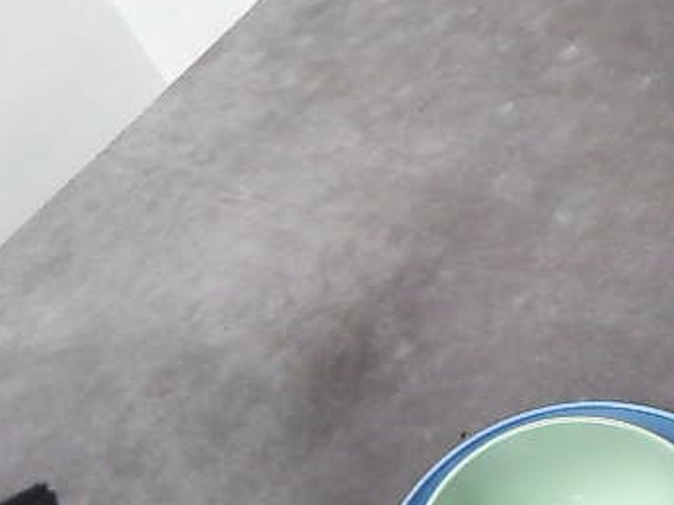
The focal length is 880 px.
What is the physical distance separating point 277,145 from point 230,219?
9.0 centimetres

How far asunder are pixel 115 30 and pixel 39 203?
0.33 meters

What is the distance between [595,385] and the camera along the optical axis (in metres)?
0.47

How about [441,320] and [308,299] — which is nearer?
[441,320]

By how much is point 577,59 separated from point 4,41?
1.08 metres

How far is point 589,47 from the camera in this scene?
0.68m

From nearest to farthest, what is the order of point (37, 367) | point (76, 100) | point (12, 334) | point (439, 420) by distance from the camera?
1. point (439, 420)
2. point (37, 367)
3. point (12, 334)
4. point (76, 100)

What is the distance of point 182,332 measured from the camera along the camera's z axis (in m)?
0.65

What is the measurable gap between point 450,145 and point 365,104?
0.390 ft

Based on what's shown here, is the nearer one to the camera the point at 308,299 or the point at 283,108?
the point at 308,299

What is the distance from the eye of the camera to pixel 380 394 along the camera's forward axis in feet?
1.72

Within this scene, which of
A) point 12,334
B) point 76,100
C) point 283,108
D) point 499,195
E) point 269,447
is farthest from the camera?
point 76,100

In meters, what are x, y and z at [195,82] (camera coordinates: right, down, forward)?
(-0.144, -0.173, 0.919)

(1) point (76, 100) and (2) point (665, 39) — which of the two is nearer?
(2) point (665, 39)

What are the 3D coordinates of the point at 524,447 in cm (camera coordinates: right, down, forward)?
(8.7, 9.1, 40.0)

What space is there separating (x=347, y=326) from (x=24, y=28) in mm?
1110

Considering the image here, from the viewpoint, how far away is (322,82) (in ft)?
2.66

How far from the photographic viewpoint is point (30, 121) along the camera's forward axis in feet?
5.01

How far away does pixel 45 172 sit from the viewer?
5.161 feet

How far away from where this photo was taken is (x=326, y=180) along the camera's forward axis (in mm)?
703

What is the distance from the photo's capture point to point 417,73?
754 millimetres

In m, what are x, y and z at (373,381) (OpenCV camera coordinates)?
(0.022, 0.079, 0.534)

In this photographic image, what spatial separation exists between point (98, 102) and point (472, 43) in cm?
100.4
